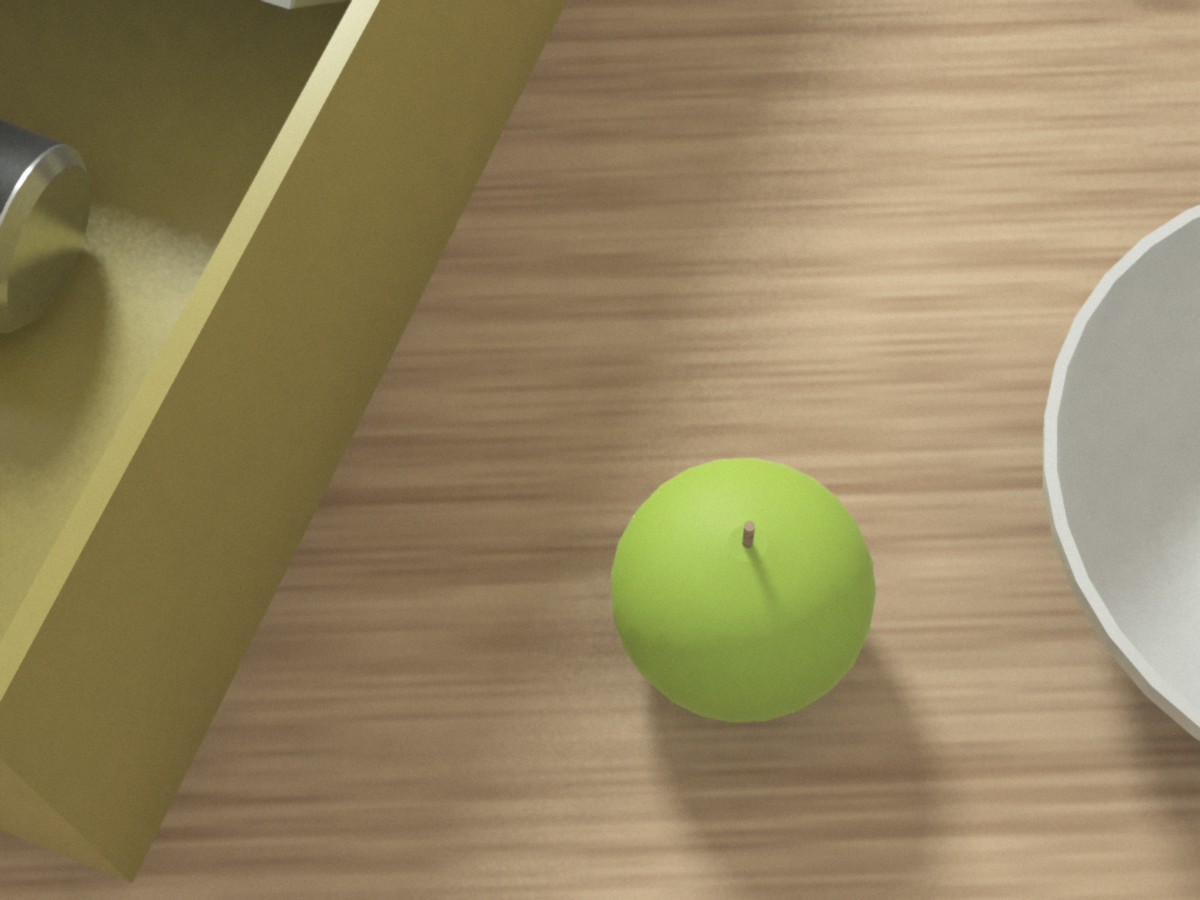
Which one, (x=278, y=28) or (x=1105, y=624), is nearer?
(x=1105, y=624)

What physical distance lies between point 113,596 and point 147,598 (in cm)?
1.9

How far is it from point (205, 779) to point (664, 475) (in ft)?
0.463

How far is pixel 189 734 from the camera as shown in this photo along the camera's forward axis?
0.483 m

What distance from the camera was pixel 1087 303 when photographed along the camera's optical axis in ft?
1.591

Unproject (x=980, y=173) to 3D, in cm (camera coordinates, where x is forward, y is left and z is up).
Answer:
(56.0, -10.8, 7.8)

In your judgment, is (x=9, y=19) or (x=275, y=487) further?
(x=9, y=19)

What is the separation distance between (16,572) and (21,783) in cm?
12.1

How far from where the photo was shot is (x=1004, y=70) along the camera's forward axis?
22.62 inches

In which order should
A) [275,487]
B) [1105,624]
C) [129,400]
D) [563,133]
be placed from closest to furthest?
1. [1105,624]
2. [275,487]
3. [129,400]
4. [563,133]

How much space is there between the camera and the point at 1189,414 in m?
0.518

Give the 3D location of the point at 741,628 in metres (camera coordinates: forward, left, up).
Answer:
(0.447, -0.032, -0.040)

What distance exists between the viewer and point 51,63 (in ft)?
1.904

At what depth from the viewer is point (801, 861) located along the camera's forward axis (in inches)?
18.81

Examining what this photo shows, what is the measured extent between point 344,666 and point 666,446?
0.337ft

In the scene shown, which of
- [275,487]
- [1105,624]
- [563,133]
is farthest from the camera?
[563,133]

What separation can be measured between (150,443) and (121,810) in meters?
0.102

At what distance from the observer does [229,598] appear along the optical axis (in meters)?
0.478

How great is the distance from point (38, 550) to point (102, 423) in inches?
1.53

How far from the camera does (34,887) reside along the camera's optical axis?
48.0cm

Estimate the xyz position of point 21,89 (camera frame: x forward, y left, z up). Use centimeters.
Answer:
(57.7, 16.9, 10.5)

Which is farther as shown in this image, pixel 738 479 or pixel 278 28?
pixel 278 28

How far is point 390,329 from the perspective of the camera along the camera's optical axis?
1.740 ft
